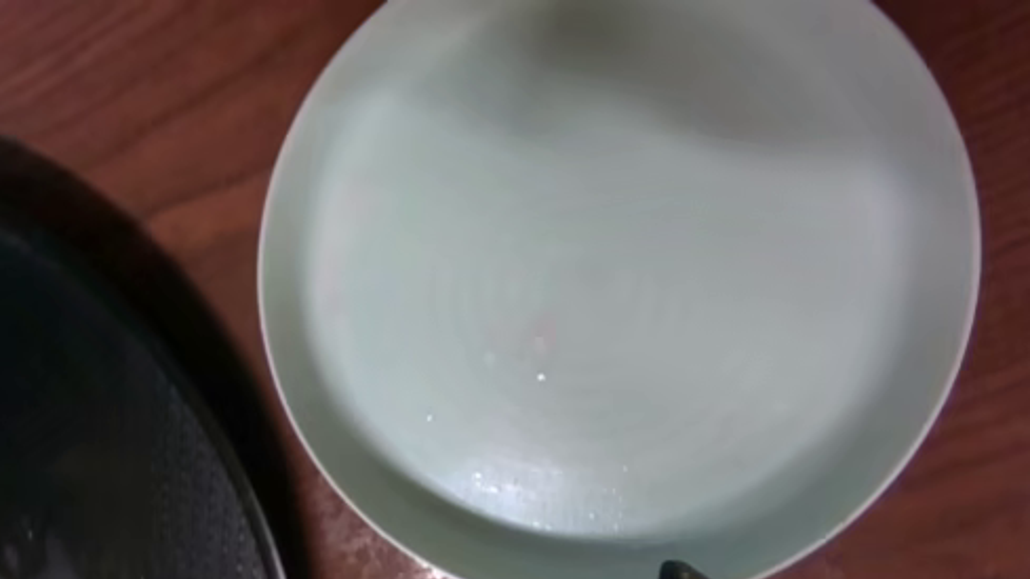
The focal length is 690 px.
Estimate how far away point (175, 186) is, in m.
0.236
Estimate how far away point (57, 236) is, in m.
0.250
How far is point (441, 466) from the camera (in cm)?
22.8
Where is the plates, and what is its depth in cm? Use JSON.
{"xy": [622, 297], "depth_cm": 20.4}
